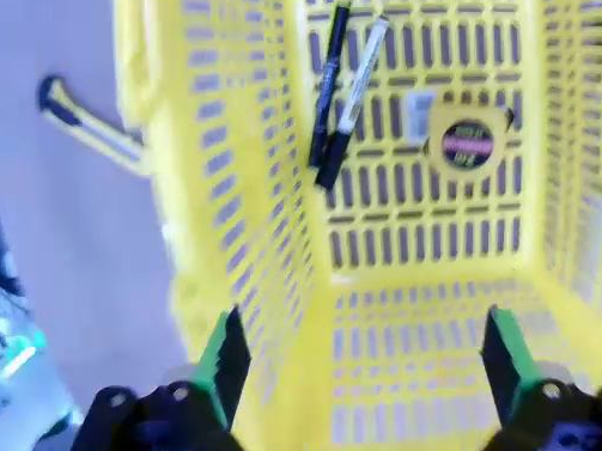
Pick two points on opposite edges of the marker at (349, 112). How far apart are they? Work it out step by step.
True span ≈ 13.5 cm
Edge pixels: (323, 186), (384, 16)
Span in the image = √((384 − 323)² + (186 − 16)²) = 181 px
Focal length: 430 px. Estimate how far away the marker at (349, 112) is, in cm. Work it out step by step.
Depth = focal length × true span / span in the image = 430 × 13.5 / 181 = 32.1 cm
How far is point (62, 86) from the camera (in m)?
0.315
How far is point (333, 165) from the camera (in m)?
0.326
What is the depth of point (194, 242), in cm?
15.8
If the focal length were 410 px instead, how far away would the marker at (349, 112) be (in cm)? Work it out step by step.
Depth = focal length × true span / span in the image = 410 × 13.5 / 181 = 30.6 cm
